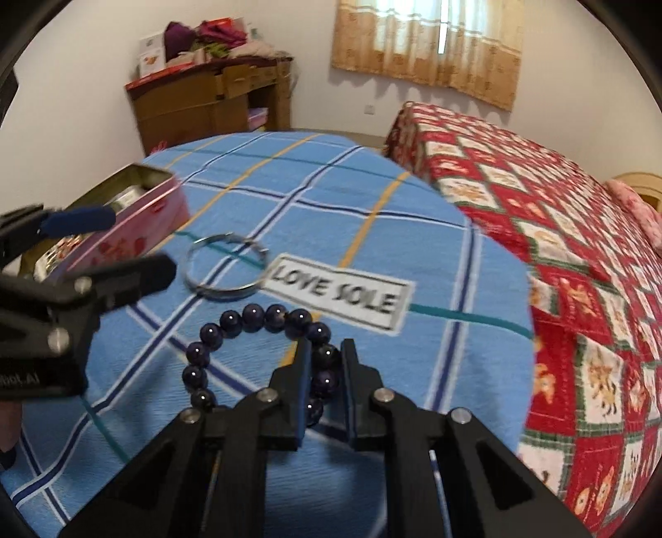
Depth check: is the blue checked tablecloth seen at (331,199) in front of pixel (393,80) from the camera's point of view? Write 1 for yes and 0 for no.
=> 1
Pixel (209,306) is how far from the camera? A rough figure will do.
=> From where the picture was taken, pixel (209,306) is about 0.15 m away.
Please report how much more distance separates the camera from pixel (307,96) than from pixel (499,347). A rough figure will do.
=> In this image, pixel (307,96) is behind pixel (499,347) by roughly 1.61 m.
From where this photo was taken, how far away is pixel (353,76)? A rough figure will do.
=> As far as I can tell, pixel (353,76) is 1.51 m from the camera.
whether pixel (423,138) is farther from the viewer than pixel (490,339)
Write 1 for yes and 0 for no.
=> 1
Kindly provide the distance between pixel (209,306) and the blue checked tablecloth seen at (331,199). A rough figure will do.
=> A straight line from pixel (209,306) to the blue checked tablecloth seen at (331,199) would be 0.14 m long.
